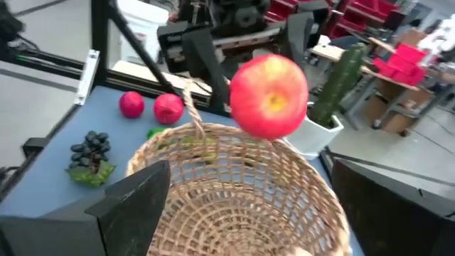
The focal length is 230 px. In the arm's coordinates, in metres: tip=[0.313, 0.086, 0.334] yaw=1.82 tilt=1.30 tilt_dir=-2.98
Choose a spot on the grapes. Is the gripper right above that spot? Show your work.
Grapes: pixel (89, 153)
Going straight down, the gripper lands: below the picture
Error right in the picture ~ -0.201 m
Error up in the picture ~ 0.249 m
Picture right, in the arm's axes = (cos(yaw), sin(yaw)) = (cos(1.82), sin(1.82)) = (-0.247, 0.969)
Picture up, in the arm's axes = (-sin(yaw), cos(yaw)) = (-0.969, -0.247)
Move = error right * picture right + error up * picture up = -0.201 * (-0.247, 0.969) + 0.249 * (-0.969, -0.247) = (-0.192, -0.256) m
Goal = tip + move = (0.313, 0.086) + (-0.192, -0.256) = (0.121, -0.170) m
Length of the move = sqrt((-0.192)**2 + (-0.256)**2) = 0.320 m
Lined up (within 0.02 m)? 0.320 >= 0.02, so no
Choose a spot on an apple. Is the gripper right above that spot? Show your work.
Apple: pixel (269, 96)
Going straight down, the gripper lands: below the picture
Error right in the picture ~ 0.023 m
Error up in the picture ~ 0.086 m
Picture right, in the arm's axes = (cos(yaw), sin(yaw)) = (cos(1.82), sin(1.82)) = (-0.247, 0.969)
Picture up, in the arm's axes = (-sin(yaw), cos(yaw)) = (-0.969, -0.247)
Move = error right * picture right + error up * picture up = 0.023 * (-0.247, 0.969) + 0.086 * (-0.969, -0.247) = (-0.089, 0.001) m
Goal = tip + move = (0.313, 0.086) + (-0.089, 0.001) = (0.224, 0.087) m
Length of the move = sqrt((-0.089)**2 + 0.001**2) = 0.089 m
Lined up (within 0.02 m)? 0.089 >= 0.02, so no
